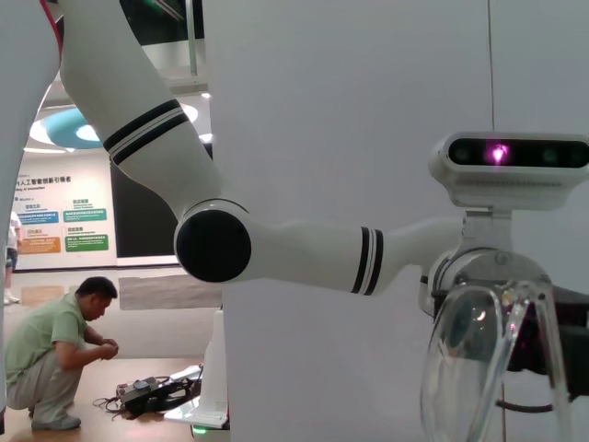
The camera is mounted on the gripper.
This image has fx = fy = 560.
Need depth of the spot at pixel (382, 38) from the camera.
71.5 cm
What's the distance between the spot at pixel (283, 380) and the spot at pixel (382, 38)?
47.6 cm
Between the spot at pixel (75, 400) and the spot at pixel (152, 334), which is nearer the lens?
The spot at pixel (75, 400)
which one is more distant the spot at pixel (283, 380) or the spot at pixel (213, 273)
The spot at pixel (283, 380)
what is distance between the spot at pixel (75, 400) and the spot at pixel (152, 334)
98.4 cm
